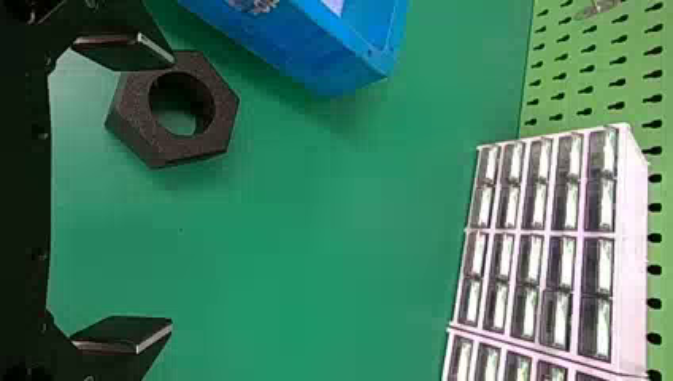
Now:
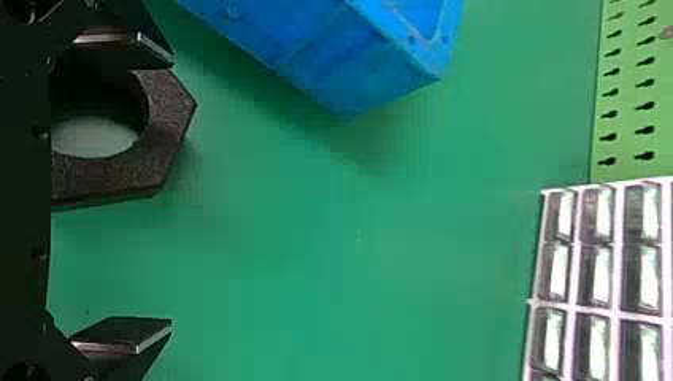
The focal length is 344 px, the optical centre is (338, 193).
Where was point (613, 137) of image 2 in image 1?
[536, 102]
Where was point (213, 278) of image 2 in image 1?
[247, 211]
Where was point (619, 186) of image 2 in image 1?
[528, 141]
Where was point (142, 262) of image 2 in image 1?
[204, 201]
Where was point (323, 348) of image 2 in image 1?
[318, 257]
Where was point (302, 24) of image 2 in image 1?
[298, 43]
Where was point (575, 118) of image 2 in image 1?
[507, 87]
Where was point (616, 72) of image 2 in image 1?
[542, 47]
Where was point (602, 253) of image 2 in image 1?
[514, 191]
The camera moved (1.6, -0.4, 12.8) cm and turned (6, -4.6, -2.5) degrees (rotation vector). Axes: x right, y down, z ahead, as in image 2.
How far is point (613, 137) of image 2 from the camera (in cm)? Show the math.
Same point in image 1: (536, 102)
Lens distortion: small
Corrected for the turn = (536, 102) rotated by (-6, 4.6, 2.5) degrees = (573, 146)
Parallax in x = 573 - 613 = -40 px
Pixels from centre = 573 - 338 = 235 px
Depth = (focal length * move right - pixels from centre * move ahead) / parallax = (344 * 1.6 - 235 * 12.8) / (-40) = (550.4 - 3008) / (-40) = -2457.6 / (-40) = 61.4 cm
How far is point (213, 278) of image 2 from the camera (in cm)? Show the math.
Same point in image 1: (247, 211)
Lens distortion: small
Corrected for the turn = (247, 211) rotated by (-6, 4.6, 2.5) degrees = (274, 243)
Parallax in x = 274 - 213 = 61 px
Pixels from centre = 274 - 338 = -64 px
Depth = (focal length * move right - pixels from centre * move ahead) / parallax = (344 * 1.6 - (-64) * 12.8) / 61 = (550.4 - (-819.2)) / 61 = 1369.6 / 61 = 22.5 cm
